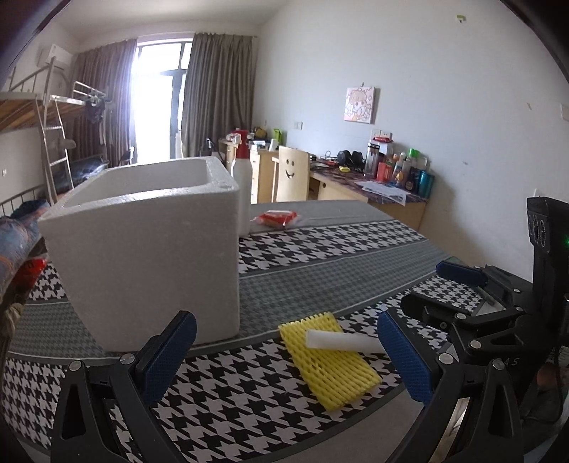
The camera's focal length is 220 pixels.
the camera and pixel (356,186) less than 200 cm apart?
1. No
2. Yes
2
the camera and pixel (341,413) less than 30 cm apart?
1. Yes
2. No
1
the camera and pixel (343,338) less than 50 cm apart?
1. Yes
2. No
1
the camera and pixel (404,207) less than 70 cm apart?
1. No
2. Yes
1
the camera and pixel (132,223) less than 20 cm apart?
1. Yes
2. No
1
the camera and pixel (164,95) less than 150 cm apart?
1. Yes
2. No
2
